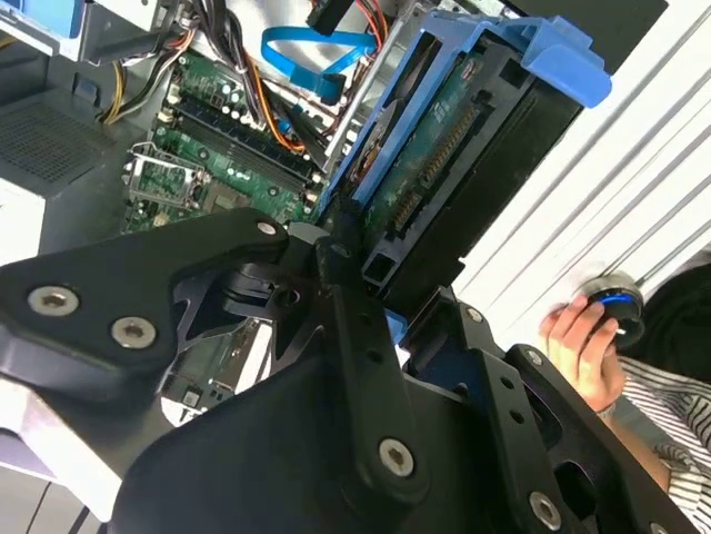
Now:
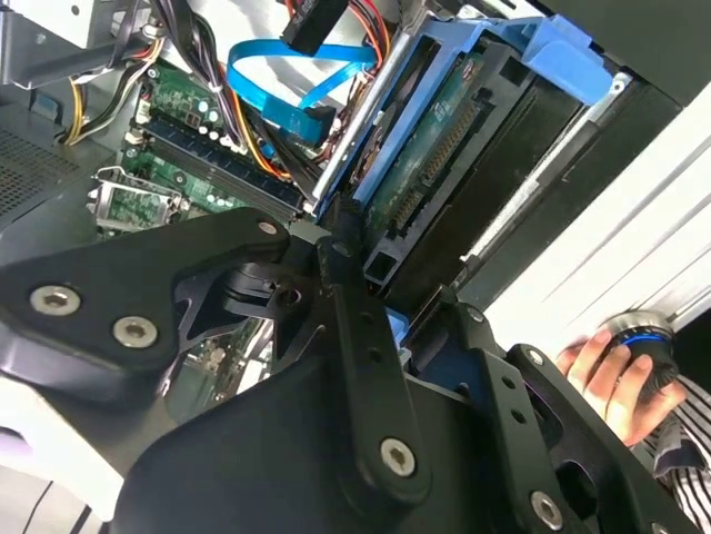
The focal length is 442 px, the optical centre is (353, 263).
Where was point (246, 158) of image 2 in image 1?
[263, 134]
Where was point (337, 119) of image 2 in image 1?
[343, 96]
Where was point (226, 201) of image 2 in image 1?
[243, 175]
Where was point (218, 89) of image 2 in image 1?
[243, 71]
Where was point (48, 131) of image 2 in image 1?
[88, 112]
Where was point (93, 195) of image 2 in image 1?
[128, 167]
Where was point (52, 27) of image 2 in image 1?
[125, 15]
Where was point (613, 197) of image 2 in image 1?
[584, 171]
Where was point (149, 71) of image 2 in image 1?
[180, 59]
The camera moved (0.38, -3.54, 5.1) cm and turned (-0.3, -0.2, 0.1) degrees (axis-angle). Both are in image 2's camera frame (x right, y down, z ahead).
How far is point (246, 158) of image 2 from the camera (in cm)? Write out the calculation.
In image 1: (263, 134)
Lens distortion: small
Corrected for the turn = (263, 134) rotated by (0.3, 0.2, -0.1) degrees = (264, 132)
Shift in y = 132 - 158 = -26 px
Pixels from centre = 132 - 263 = -131 px
Depth = (focal length × move down - pixels from centre × move ahead) / shift = (442 × (-3.54) - (-131) × 5.1) / (-26) = (-1564.68 - (-668.1)) / (-26) = -896.58 / (-26) = 34.5 cm
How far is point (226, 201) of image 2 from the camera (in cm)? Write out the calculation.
In image 1: (243, 175)
Lens distortion: small
Corrected for the turn = (243, 175) rotated by (0.3, 0.2, -0.1) degrees = (244, 173)
Shift in y = 173 - 201 = -28 px
Pixels from centre = 173 - 263 = -90 px
Depth = (focal length × move down - pixels from centre × move ahead) / shift = (442 × (-3.54) - (-90) × 5.1) / (-28) = (-1564.68 - (-459)) / (-28) = -1105.68 / (-28) = 39.5 cm
